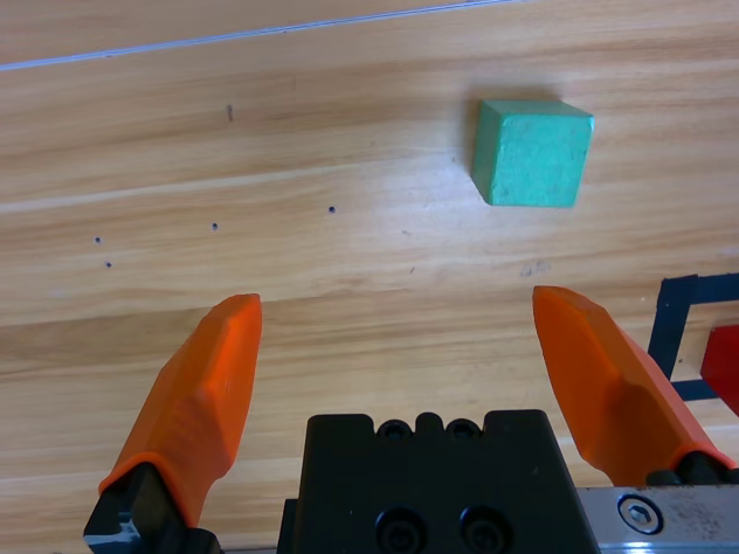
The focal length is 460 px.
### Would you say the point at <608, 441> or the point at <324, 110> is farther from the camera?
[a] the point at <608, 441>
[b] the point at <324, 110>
b

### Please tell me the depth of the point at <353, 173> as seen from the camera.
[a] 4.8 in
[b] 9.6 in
b

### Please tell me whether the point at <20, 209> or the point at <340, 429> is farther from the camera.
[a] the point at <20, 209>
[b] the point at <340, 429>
a

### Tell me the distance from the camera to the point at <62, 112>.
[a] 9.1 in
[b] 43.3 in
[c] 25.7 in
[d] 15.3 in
a

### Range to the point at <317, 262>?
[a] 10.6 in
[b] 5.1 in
a

